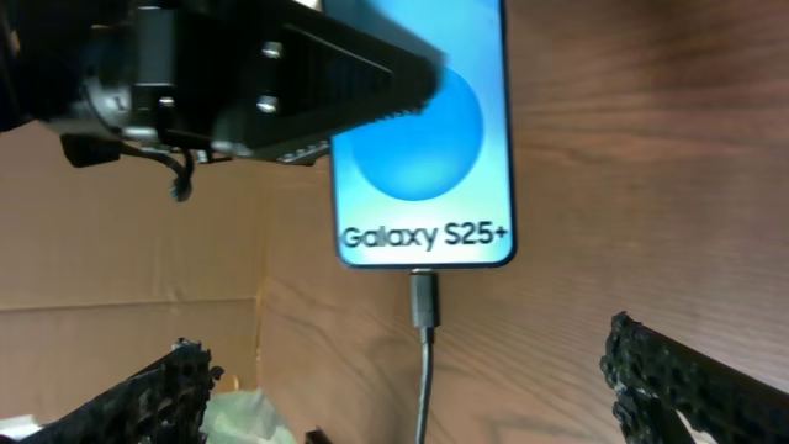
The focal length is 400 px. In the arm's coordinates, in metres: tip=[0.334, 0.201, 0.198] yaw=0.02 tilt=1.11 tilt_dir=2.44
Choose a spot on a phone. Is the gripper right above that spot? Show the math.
Phone: pixel (423, 164)
Where the gripper would land: (724, 333)
Error right in the picture ≈ -0.037 m
Error up in the picture ≈ 0.069 m
Picture right, in the arm's axes = (cos(yaw), sin(yaw)) = (cos(0.02), sin(0.02)) = (1.000, 0.020)
Picture up, in the arm's axes = (-sin(yaw), cos(yaw)) = (-0.020, 1.000)
Move = error right × picture right + error up × picture up = -0.037 × (1.000, 0.020) + 0.069 × (-0.020, 1.000) = (-0.038, 0.068) m
Goal = tip + move = (0.334, 0.201) + (-0.038, 0.068) = (0.296, 0.269) m
Length of the move = √((-0.038)² + 0.068²) = 0.078 m
Lined up (within 0.02 m)? 0.078 ≥ 0.02, so no
